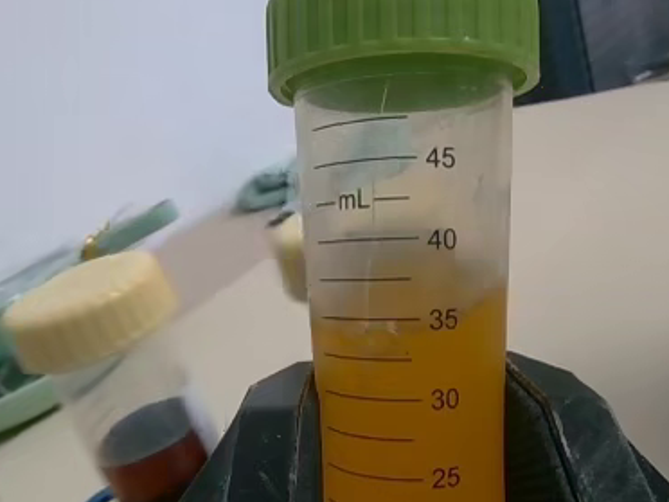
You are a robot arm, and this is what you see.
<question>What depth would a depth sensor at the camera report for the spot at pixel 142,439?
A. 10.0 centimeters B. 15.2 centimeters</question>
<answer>B. 15.2 centimeters</answer>
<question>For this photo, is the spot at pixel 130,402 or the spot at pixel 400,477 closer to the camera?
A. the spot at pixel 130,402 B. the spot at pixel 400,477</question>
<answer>B. the spot at pixel 400,477</answer>
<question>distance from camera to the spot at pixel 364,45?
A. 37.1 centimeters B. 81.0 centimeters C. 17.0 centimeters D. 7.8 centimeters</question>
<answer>D. 7.8 centimeters</answer>
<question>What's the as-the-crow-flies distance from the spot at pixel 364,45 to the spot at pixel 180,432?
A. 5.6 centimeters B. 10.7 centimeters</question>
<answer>B. 10.7 centimeters</answer>
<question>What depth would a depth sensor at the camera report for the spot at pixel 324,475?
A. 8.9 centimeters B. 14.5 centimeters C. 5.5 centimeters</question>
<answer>A. 8.9 centimeters</answer>
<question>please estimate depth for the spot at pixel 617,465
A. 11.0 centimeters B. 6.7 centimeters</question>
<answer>B. 6.7 centimeters</answer>
